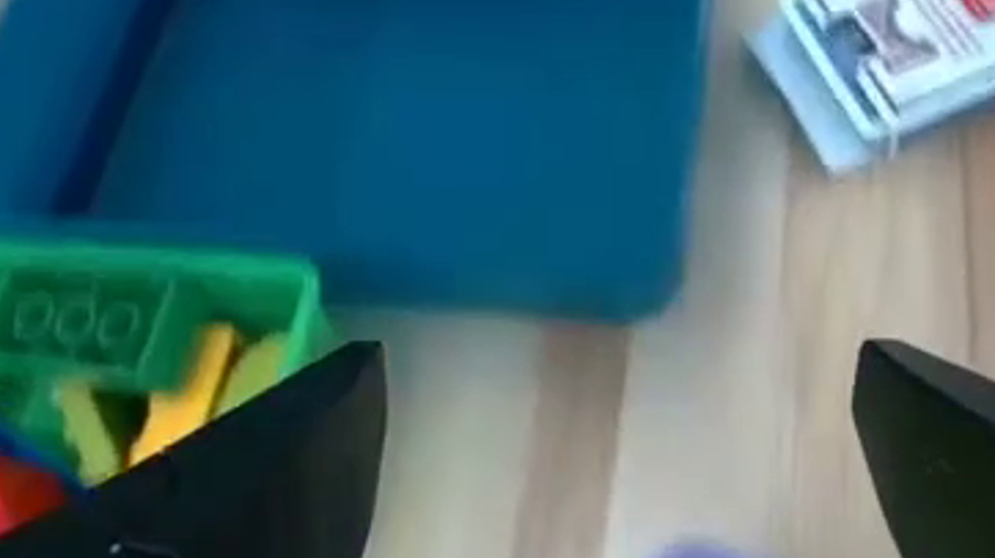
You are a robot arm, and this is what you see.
How far forward of the tool tip is the big blue bin at pixel <355, 83>, along the tool axis? A rough figure will do.
It's 25 cm.
Checking alignment with the big blue bin at pixel <355, 83>: does the arm go left or right?
My answer: left.
